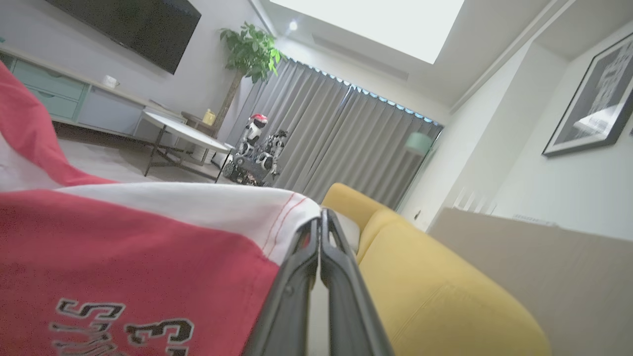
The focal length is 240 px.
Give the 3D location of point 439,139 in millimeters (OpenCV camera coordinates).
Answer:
(1630, -780, 3213)

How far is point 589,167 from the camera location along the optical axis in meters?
0.969

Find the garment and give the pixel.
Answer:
[123,257]

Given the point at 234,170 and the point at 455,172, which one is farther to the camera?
the point at 234,170

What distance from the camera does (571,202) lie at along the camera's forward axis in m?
0.975

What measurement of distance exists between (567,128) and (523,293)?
109.6cm

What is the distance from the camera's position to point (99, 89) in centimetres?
186.1

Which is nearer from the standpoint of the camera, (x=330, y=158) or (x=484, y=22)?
(x=484, y=22)

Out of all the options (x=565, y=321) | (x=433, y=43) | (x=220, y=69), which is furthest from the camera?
(x=220, y=69)

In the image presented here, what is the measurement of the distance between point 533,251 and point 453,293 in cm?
41.8

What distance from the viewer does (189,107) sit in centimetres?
304.3

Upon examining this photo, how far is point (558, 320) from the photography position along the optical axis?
500 millimetres

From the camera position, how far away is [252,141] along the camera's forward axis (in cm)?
377.9

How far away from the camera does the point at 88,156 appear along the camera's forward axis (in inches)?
69.85

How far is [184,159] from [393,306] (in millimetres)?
3138

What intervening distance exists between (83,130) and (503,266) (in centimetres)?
330.2

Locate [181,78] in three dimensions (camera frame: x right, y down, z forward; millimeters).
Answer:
(-1554, -1369, 2762)

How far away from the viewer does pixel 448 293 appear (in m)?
0.471
